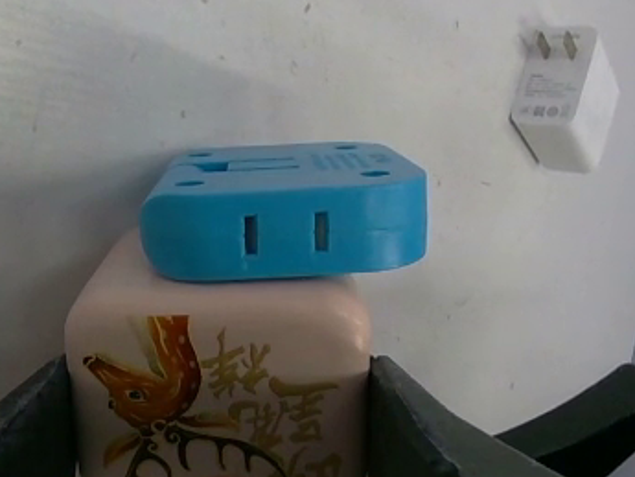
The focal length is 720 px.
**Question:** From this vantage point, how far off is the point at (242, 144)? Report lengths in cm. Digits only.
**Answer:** 20.9

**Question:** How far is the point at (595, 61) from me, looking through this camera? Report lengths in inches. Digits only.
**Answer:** 13.9

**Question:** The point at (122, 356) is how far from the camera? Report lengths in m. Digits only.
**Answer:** 0.122

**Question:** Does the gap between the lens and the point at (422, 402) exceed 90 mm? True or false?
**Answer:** true

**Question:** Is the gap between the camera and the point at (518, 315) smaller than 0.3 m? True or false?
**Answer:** false

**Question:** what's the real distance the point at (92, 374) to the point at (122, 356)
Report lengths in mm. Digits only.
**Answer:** 6

